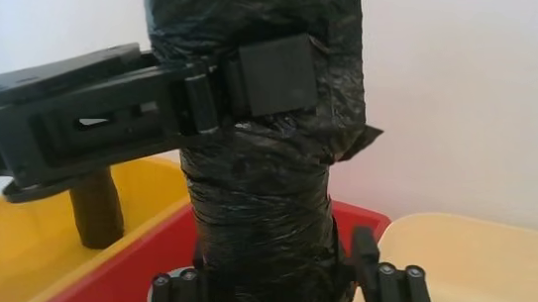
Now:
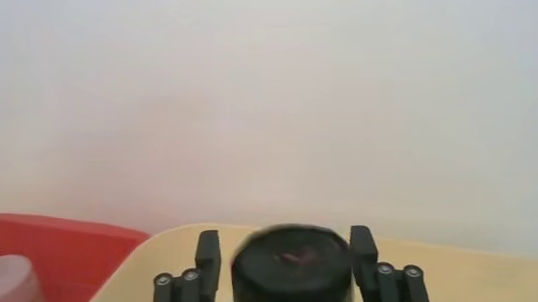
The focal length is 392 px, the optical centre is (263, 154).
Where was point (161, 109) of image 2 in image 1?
[394, 97]
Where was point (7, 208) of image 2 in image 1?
hidden
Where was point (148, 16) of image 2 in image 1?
[404, 3]
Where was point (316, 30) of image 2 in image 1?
out of view
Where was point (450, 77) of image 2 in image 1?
out of view
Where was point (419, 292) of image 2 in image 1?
on the gripper
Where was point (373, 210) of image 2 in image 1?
out of view
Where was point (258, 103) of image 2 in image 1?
[511, 97]
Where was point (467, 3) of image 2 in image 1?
out of view
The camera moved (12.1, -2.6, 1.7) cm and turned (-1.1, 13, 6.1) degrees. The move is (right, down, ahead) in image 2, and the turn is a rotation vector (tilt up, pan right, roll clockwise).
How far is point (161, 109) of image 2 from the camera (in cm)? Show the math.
In image 1: (394, 97)
Lens distortion: small
With the camera's turn undone = (394, 97) rotated by (1.1, -13, -6.1) degrees = (294, 84)
Parallax in x = 294 − 161 = 133 px
Pixels from centre = 294 − 263 = 31 px
Depth = (focal length × move right − pixels from centre × move ahead) / parallax = (392 × 12.1 − 31 × 1.7) / 133 = (4743.2 − 52.7) / 133 = 4690.5 / 133 = 35.3 cm
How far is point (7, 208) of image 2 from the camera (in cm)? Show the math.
In image 1: hidden, so can't triangulate
Depth by eye ≈ 45.3 cm
